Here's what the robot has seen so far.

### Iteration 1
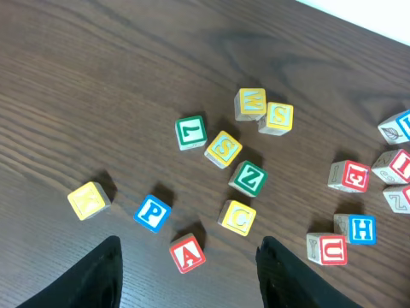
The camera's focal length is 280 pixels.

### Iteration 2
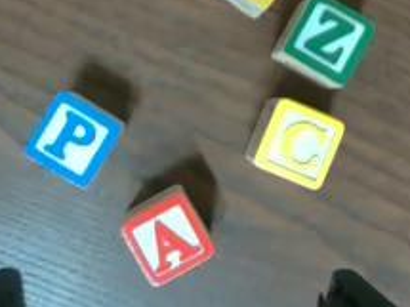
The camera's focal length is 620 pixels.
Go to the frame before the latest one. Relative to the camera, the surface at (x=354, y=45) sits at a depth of 38.6 centimeters.
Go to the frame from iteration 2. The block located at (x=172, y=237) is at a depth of 25.7 centimeters.
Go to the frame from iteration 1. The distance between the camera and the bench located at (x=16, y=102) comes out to 32.1 centimeters.
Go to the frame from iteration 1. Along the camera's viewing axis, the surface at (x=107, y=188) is 31.7 centimeters out.
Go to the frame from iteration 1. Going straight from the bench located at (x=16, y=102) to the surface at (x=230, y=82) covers 26.4 centimeters.
